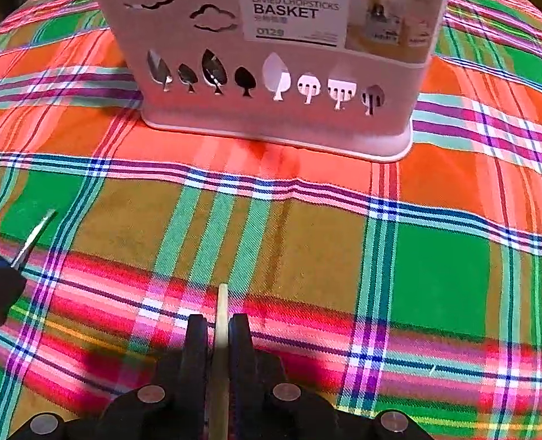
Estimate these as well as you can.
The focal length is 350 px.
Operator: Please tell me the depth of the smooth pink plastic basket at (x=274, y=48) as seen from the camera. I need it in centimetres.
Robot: About 12.4 centimetres.
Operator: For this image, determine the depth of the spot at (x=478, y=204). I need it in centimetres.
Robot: About 14.3 centimetres.
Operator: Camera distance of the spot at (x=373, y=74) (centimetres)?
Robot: About 12.4 centimetres.
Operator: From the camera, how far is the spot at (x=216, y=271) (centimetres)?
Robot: About 13.3 centimetres.
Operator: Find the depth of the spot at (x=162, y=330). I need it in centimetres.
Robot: About 12.2 centimetres.
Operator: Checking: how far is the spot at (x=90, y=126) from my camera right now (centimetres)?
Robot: About 17.6 centimetres.
